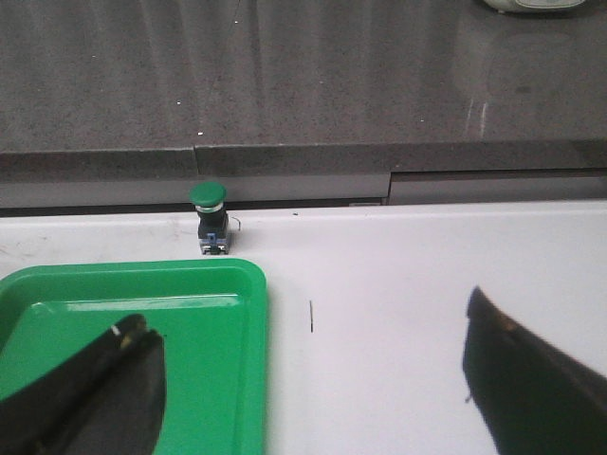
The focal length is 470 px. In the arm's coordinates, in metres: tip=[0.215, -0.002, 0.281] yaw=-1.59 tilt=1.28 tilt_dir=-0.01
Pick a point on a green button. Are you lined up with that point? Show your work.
Green button: at (210, 193)
Going straight down, the gripper lands: below the picture
Gap right in the picture ≈ -0.107 m
Gap up in the picture ≈ 0.324 m
Picture right, in the arm's axes = (cos(yaw), sin(yaw)) = (cos(-1.59), sin(-1.59)) = (-0.019, -1.000)
Picture up, in the arm's axes = (-sin(yaw), cos(yaw)) = (1.000, -0.019)
Move = gap right * picture right + gap up * picture up = -0.107 * (-0.019, -1.000) + 0.324 * (1.000, -0.019) = (0.326, 0.101) m
Goal = tip + move = (0.215, -0.002) + (0.326, 0.101) = (0.541, 0.099) m
Distance to move = sqrt(0.326^2 + 0.101^2) = 0.341 m
Lined up (within 0.02 m)? 0.341 >= 0.02, so no
